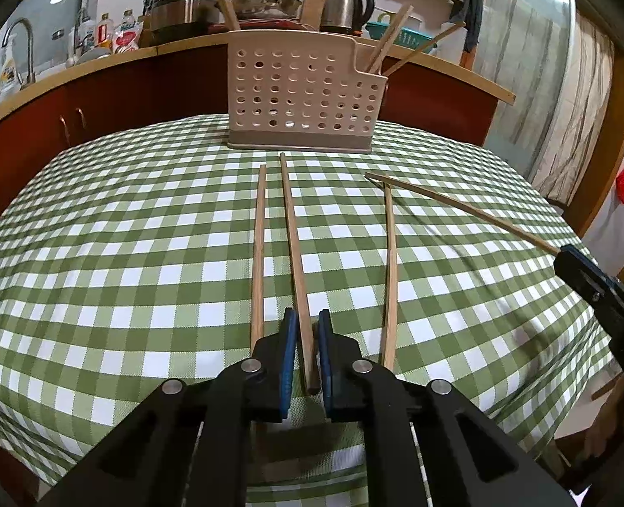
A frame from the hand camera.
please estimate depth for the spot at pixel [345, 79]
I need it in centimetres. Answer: It's about 23.4 cm away.
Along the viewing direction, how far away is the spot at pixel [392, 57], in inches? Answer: Depth: 19.6 in.
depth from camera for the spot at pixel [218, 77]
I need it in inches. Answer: 24.2 in or so.
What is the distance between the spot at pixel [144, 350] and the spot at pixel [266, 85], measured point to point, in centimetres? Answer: Looks like 26.9 cm.
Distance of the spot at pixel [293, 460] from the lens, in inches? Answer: Roughly 3.2 in.
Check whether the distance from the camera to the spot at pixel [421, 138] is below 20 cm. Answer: no
